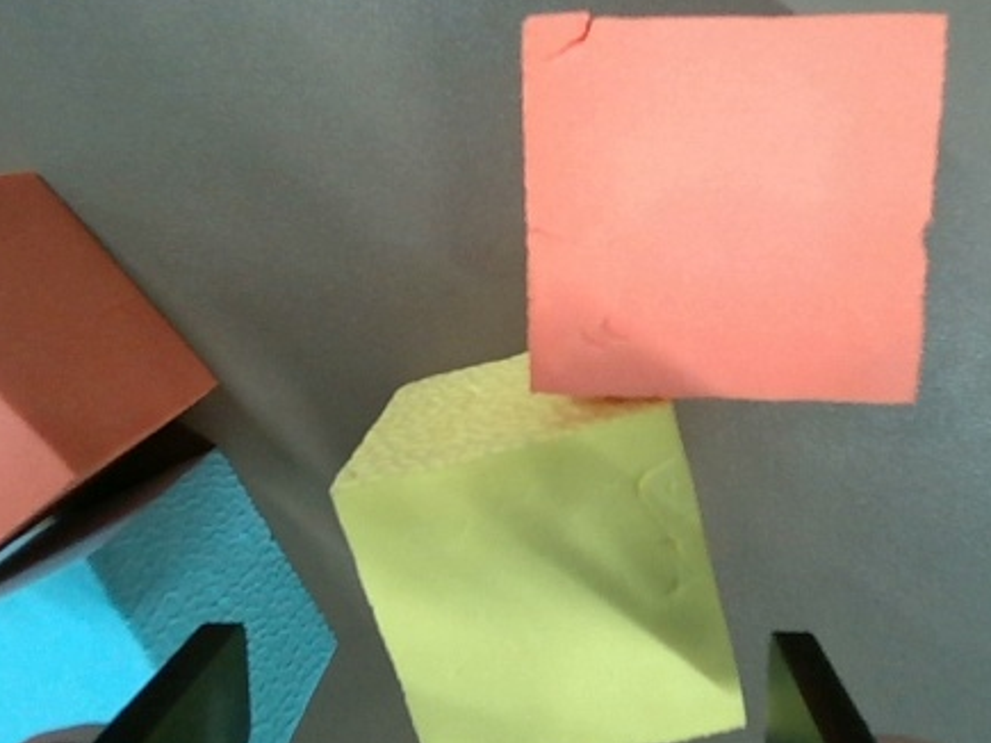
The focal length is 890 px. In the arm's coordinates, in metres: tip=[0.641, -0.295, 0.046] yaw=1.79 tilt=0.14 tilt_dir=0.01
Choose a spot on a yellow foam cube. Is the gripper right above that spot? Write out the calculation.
Yellow foam cube: at (547, 584)
Going straight down, the gripper lands at: (509, 676)
Offset right in the image ≈ 0.008 m
Offset up in the image ≈ 0.023 m
Image right, in the arm's axes = (cos(yaw), sin(yaw)) = (cos(1.79), sin(1.79)) = (-0.217, 0.976)
Image up, in the arm's axes = (-sin(yaw), cos(yaw)) = (-0.976, -0.217)
Move = offset right × image right + offset up × image up = 0.008 × (-0.217, 0.976) + 0.023 × (-0.976, -0.217) = (-0.024, 0.003) m
Target = tip + move = (0.641, -0.295) + (-0.024, 0.003) = (0.617, -0.292) m
Length of the move = √((-0.024)² + 0.003²) = 0.024 m
Lined up (within 0.02 m)? 0.024 ≥ 0.02, so no
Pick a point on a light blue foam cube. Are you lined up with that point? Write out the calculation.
Light blue foam cube: at (103, 641)
Going straight down, the gripper lands at: (509, 676)
Offset right in the image ≈ -0.072 m
Offset up in the image ≈ 0.011 m
Image right, in the arm's axes = (cos(yaw), sin(yaw)) = (cos(1.79), sin(1.79)) = (-0.217, 0.976)
Image up, in the arm's axes = (-sin(yaw), cos(yaw)) = (-0.976, -0.217)
Move = offset right × image right + offset up × image up = -0.072 × (-0.217, 0.976) + 0.011 × (-0.976, -0.217) = (0.005, -0.073) m
Target = tip + move = (0.641, -0.295) + (0.005, -0.073) = (0.646, -0.368) m
Length of the move = √(0.005² + (-0.073)²) = 0.073 m
Lined up (within 0.02 m)? 0.073 ≥ 0.02, so no
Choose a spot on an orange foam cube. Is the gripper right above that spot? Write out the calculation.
Orange foam cube: at (730, 208)
Going straight down, the gripper lands at: (509, 676)
Offset right in the image ≈ 0.038 m
Offset up in the image ≈ 0.086 m
Image right, in the arm's axes = (cos(yaw), sin(yaw)) = (cos(1.79), sin(1.79)) = (-0.217, 0.976)
Image up, in the arm's axes = (-sin(yaw), cos(yaw)) = (-0.976, -0.217)
Move = offset right × image right + offset up × image up = 0.038 × (-0.217, 0.976) + 0.086 × (-0.976, -0.217) = (-0.092, 0.018) m
Target = tip + move = (0.641, -0.295) + (-0.092, 0.018) = (0.549, -0.277) m
Length of the move = √((-0.092)² + 0.018²) = 0.094 m
Lined up (within 0.02 m)? 0.094 ≥ 0.02, so no
